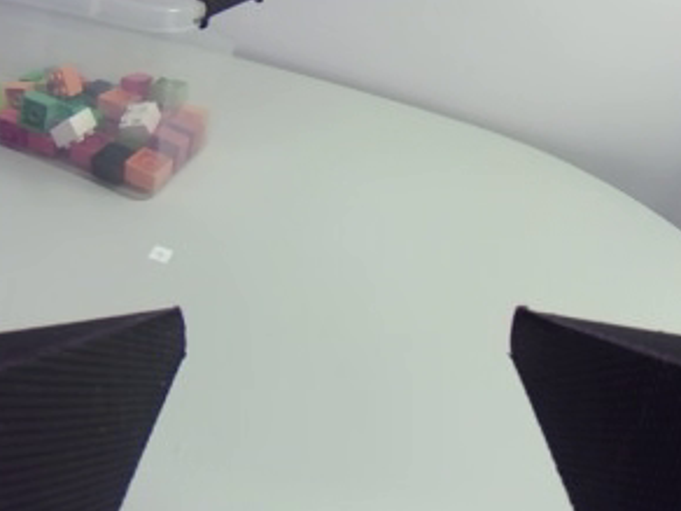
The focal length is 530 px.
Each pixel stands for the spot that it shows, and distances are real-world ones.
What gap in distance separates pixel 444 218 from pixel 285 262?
188 mm

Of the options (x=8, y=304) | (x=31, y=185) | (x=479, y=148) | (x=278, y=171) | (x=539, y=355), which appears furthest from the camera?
(x=479, y=148)

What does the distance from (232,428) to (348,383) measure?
85 mm

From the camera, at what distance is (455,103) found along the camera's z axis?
2.488 ft

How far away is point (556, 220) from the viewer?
581 millimetres

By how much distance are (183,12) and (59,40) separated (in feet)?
0.381

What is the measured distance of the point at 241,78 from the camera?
68.8 cm

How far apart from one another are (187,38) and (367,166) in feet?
0.880

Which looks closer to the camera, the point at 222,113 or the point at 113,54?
the point at 113,54

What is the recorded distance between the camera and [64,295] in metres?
0.337

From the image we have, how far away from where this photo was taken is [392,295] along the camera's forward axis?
42.3 centimetres

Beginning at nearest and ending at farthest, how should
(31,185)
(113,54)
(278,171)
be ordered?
(113,54)
(31,185)
(278,171)

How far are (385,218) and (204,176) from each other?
0.586ft

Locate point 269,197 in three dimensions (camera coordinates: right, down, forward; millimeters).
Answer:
(-66, -53, 488)

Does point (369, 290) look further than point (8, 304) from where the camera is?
Yes

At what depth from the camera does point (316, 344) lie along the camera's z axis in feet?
1.199

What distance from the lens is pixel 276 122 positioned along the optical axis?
61.1 cm

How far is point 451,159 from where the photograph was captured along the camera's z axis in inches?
25.16

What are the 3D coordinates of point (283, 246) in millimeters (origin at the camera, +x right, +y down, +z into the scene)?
(-47, -7, 438)

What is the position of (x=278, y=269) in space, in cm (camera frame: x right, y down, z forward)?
(-4.8, 1.1, 41.6)

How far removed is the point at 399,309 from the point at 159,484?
0.744 ft

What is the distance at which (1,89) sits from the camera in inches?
15.71

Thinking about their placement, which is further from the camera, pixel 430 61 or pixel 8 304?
pixel 430 61
